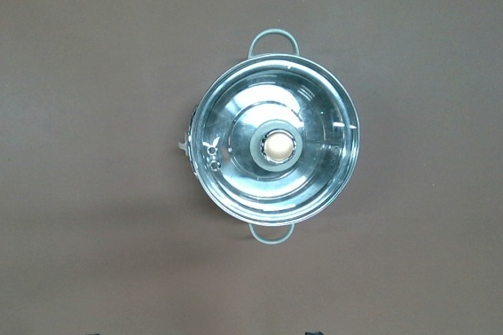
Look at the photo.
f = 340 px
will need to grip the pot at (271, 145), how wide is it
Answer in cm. 23.8 centimeters
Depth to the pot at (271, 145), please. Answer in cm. 43.8 centimeters
